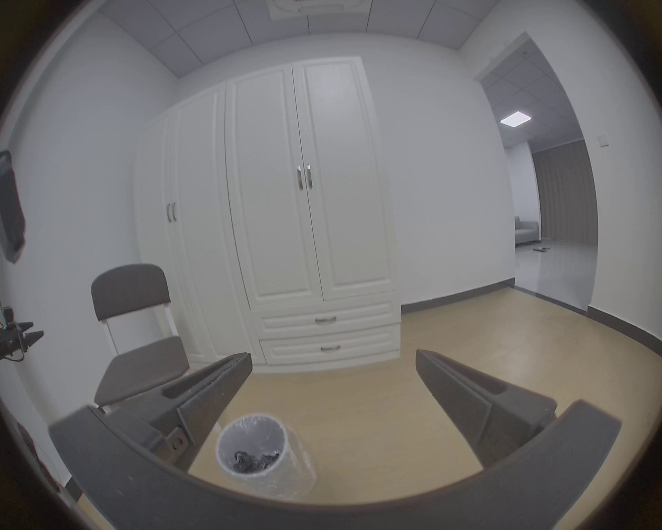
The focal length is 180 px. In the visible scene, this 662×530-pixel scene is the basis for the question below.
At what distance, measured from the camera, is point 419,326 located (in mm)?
1270

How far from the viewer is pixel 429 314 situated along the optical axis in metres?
1.403

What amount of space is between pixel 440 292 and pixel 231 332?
167.5 centimetres

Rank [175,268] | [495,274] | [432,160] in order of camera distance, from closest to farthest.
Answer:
[175,268], [432,160], [495,274]

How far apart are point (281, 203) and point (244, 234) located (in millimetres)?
239

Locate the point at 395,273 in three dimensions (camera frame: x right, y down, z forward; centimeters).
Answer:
(32.4, 3.9, 86.4)

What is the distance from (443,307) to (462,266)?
42.1 centimetres

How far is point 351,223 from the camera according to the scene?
0.825 m

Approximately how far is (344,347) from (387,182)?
887 millimetres

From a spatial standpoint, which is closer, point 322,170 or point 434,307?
point 322,170

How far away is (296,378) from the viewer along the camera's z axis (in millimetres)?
935

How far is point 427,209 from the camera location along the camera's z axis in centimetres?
133.5

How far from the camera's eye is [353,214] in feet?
2.681

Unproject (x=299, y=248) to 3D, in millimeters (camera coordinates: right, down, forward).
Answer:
(-150, -80, 844)

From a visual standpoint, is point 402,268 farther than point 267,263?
Yes

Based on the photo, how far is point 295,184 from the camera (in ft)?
2.585

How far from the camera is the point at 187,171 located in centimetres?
75.2

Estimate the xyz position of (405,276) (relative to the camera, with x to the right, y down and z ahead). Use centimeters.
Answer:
(63.0, 9.1, 143.8)

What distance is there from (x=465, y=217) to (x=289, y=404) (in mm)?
1903

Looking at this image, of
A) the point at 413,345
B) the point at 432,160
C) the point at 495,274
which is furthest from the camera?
the point at 495,274

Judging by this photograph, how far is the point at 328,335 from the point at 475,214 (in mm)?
1632

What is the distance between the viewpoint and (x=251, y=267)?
85.7 centimetres

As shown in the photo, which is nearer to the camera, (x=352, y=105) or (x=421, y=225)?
(x=352, y=105)
